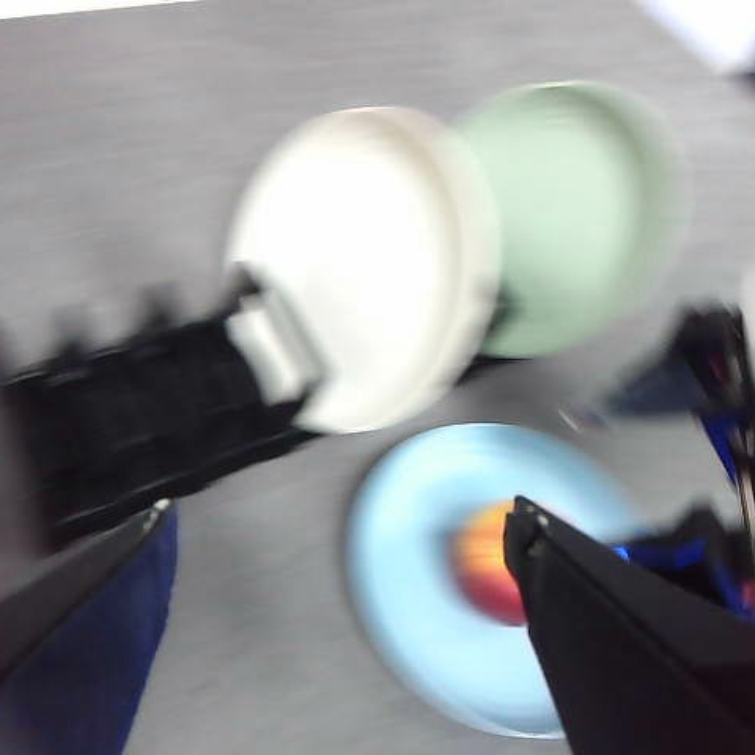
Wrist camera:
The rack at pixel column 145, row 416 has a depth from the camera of 45.7 centimeters.
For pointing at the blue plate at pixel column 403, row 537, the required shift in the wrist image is down.
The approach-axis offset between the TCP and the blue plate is 28.4 centimeters.
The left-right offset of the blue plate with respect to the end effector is 3.9 centimeters right.
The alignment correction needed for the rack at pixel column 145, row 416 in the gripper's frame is 12.7 centimeters left and 11.1 centimeters down.
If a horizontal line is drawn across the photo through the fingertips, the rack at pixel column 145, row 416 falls above it.
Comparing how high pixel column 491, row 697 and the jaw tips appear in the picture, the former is lower.
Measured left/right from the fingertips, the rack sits 12.7 centimeters left.
